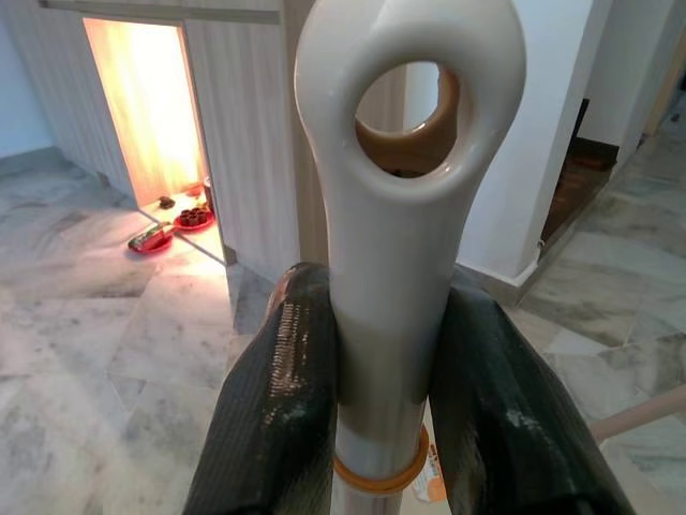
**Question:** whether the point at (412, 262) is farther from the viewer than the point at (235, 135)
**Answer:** No.

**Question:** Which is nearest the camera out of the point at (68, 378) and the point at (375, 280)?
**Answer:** The point at (375, 280).

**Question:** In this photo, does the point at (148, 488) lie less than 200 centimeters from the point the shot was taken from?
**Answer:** Yes.

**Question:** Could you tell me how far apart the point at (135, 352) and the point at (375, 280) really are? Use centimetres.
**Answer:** Roughly 125.3 centimeters.

